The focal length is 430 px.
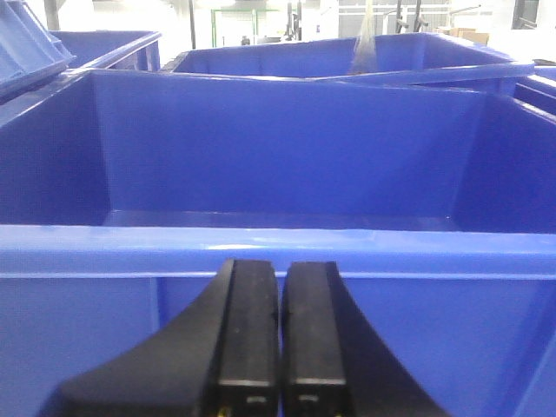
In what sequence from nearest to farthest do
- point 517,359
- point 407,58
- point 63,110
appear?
point 517,359 → point 63,110 → point 407,58

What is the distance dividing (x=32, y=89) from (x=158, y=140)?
0.457 ft

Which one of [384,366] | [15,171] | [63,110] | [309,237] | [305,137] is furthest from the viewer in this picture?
[305,137]

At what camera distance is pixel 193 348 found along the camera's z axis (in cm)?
7.6

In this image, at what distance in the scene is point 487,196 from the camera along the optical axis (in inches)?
19.44

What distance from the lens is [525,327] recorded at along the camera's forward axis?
8.76 inches

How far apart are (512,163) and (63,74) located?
473mm

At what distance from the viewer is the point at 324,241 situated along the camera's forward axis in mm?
180

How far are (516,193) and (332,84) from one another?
223mm

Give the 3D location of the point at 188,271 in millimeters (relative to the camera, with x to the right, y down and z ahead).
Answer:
(-34, 34, 181)

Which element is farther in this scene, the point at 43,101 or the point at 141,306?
the point at 43,101

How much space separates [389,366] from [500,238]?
0.492 ft

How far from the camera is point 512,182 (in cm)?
44.8

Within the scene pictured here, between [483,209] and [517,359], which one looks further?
[483,209]

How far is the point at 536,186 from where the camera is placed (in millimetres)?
410

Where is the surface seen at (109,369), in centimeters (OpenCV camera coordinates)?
(-2.4, 2.7, 6.6)

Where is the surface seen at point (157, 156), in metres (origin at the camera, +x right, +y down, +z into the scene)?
(-0.130, -0.039, 0.505)

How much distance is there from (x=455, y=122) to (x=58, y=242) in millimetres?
467

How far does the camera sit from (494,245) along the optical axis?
195mm

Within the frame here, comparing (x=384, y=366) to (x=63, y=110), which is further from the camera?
(x=63, y=110)

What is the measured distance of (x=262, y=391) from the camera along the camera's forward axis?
7.4 cm

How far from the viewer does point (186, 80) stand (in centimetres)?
46.4

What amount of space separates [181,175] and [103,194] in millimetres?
88
